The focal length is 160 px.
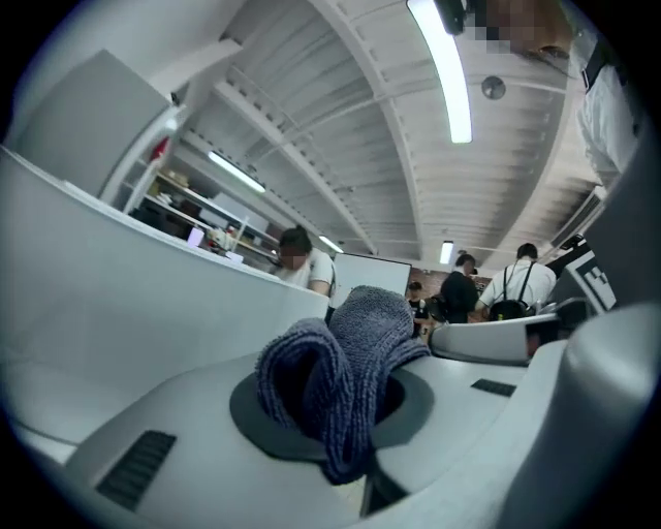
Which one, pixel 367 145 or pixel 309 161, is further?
pixel 309 161

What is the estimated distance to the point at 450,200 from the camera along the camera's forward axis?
6.781ft

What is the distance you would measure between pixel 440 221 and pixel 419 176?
125.1cm

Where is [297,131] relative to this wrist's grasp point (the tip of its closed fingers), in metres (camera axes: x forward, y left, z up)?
(1.652, 0.427, 1.871)

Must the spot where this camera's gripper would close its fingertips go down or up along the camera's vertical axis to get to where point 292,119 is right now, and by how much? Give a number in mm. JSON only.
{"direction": "up", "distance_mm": 1915}

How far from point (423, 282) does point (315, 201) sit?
3.762 meters

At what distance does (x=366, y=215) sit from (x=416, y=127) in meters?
2.207

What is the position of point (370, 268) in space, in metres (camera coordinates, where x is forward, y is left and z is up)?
(2.265, -0.626, -0.085)

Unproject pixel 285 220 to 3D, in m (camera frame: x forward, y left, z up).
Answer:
(4.298, 1.226, 1.205)

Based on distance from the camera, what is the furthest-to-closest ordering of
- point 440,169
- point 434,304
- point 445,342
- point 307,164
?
point 307,164 → point 440,169 → point 434,304 → point 445,342

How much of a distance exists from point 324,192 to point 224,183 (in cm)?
228.0

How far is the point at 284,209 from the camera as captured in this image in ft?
12.949

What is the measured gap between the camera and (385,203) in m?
2.774

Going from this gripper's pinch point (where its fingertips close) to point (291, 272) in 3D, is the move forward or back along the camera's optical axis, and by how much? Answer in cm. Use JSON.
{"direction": "forward", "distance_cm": 86.0}

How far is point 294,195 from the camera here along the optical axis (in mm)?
3484

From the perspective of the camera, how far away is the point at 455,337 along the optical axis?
0.258ft

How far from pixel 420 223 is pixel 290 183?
109.75 inches

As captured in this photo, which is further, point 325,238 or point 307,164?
point 325,238

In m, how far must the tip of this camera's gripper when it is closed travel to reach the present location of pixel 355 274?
2.269

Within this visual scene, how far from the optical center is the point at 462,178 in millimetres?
1594

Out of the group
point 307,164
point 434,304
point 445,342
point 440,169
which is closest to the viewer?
point 445,342

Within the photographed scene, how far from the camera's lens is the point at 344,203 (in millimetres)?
3235

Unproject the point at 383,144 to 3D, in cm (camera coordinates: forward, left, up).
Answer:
(162.1, -69.9, 149.5)

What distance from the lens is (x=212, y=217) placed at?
3276 mm

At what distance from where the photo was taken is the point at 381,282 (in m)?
2.121

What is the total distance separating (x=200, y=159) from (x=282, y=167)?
181.4 cm

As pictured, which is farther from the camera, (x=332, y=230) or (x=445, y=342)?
(x=332, y=230)
